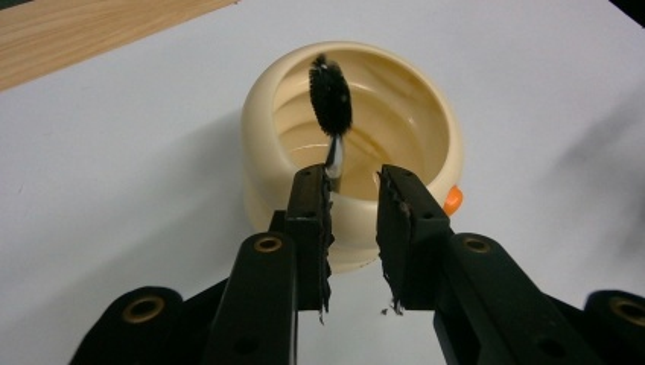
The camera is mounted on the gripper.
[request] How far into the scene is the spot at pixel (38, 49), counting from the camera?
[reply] I'd say 26 cm.
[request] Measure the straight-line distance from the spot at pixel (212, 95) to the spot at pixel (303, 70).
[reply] The distance is about 11 cm.
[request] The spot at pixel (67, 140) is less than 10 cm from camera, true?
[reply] No.
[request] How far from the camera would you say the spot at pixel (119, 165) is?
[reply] It's about 21 cm away.
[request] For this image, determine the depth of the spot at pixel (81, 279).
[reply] Around 18 cm.
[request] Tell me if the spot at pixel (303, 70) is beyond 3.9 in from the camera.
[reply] Yes.
